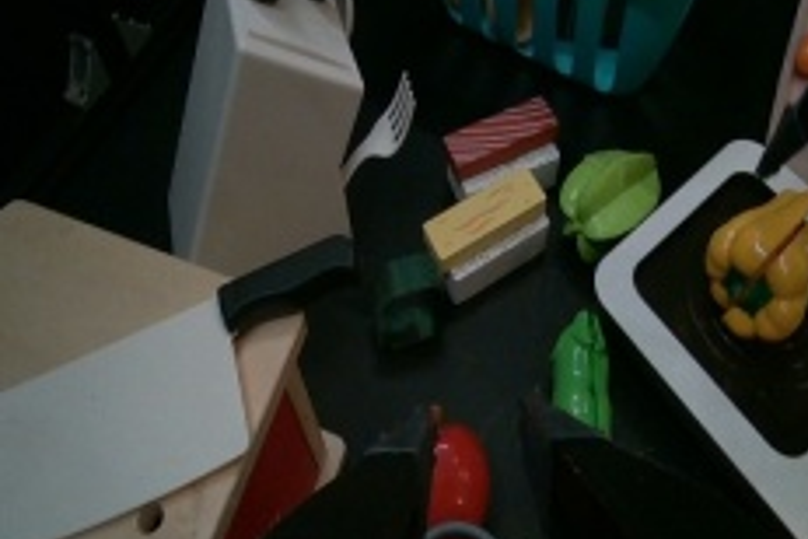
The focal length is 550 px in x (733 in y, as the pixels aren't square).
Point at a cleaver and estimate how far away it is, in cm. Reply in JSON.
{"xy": [99, 435], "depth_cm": 19.4}
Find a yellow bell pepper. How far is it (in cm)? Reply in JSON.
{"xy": [760, 267], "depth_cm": 30.3}
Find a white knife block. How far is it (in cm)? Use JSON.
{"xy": [274, 96], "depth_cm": 26.9}
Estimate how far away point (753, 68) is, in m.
0.448
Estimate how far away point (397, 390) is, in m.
0.335
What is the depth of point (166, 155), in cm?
42.8
